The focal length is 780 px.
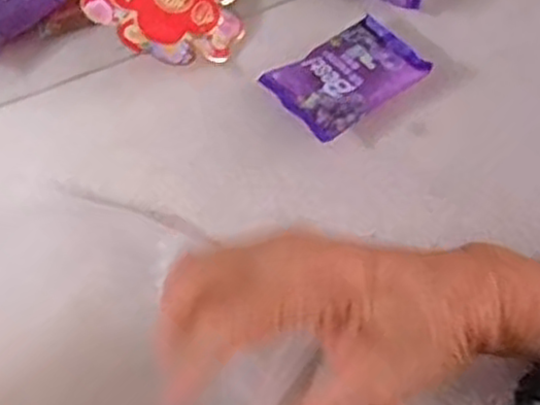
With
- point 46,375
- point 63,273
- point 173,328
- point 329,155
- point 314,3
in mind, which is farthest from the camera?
point 314,3

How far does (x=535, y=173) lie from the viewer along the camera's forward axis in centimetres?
43.0

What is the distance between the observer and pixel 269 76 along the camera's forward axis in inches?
17.89

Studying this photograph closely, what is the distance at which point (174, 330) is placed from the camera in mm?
303

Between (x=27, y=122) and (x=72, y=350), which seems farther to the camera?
(x=27, y=122)

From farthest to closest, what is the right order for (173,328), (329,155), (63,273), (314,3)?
(314,3), (329,155), (63,273), (173,328)

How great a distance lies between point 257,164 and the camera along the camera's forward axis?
0.433m

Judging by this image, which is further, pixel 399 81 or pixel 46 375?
pixel 399 81

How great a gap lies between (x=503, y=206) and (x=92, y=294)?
0.723 ft

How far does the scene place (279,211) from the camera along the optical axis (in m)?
0.419

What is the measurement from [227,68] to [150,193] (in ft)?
0.321

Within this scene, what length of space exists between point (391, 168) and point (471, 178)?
0.144 feet

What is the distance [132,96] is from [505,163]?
219 millimetres

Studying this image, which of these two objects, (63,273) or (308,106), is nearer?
(63,273)

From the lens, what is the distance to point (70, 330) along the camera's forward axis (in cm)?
35.6

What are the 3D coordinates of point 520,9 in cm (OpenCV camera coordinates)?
(15.4, -11.8, 48.5)

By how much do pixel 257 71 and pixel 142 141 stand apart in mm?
84

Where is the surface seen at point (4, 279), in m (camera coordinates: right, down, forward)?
(-0.130, 0.038, 0.375)

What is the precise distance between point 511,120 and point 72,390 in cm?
28.1

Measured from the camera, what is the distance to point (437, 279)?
0.311 metres

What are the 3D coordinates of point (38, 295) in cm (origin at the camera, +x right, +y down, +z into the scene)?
(-11.1, 4.5, 37.0)

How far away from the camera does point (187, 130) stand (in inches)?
17.66

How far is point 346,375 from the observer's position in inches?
11.39
